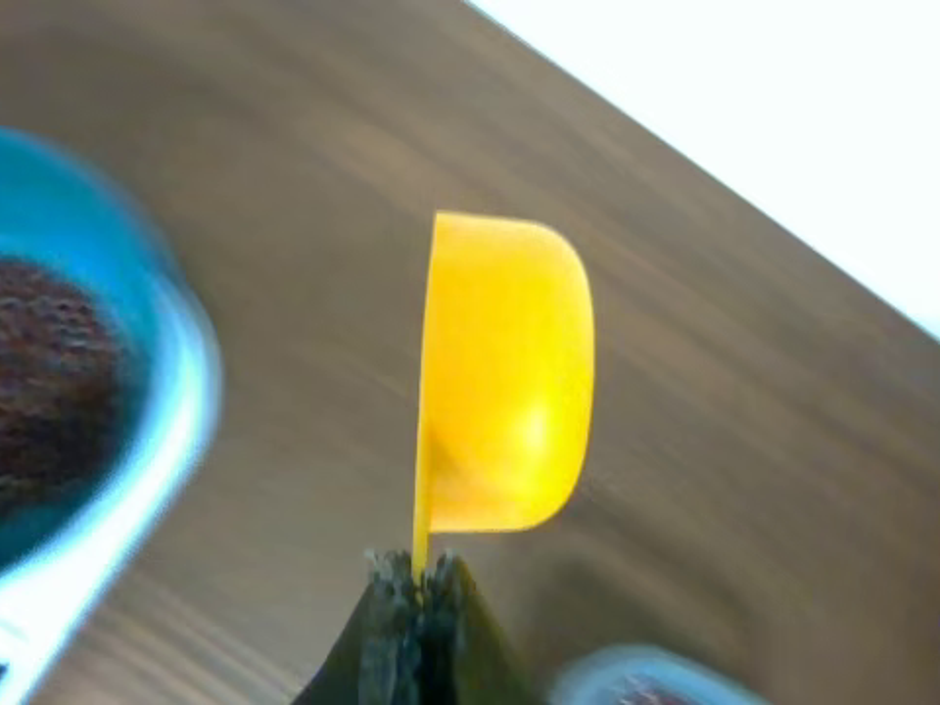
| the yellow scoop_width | 29 mm |
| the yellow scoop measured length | 56 mm |
